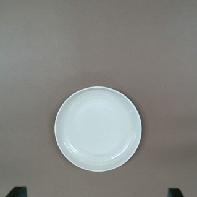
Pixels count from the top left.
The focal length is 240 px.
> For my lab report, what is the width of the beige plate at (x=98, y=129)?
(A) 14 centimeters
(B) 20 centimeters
B
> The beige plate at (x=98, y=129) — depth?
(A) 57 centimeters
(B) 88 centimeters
A
